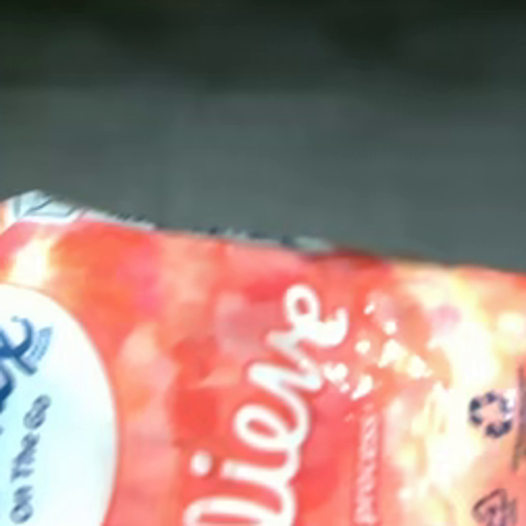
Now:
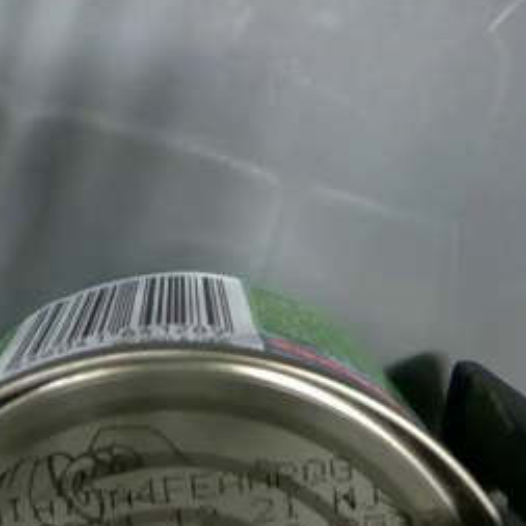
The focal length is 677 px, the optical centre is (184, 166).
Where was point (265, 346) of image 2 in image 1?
out of view
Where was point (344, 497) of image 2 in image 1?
out of view
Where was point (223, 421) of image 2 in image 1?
out of view
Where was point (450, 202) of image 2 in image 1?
out of view
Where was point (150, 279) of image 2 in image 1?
out of view
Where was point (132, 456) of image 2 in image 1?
out of view
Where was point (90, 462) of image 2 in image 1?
out of view
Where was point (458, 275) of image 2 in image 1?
out of view
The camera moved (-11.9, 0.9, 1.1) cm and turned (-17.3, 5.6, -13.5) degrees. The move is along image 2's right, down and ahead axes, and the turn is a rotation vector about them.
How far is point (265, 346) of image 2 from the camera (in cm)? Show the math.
Match in image 1: out of view, so can't triangulate
Depth ~ 7.4 cm
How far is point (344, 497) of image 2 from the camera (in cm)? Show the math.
Match in image 1: out of view, so can't triangulate
Depth ~ 7.0 cm
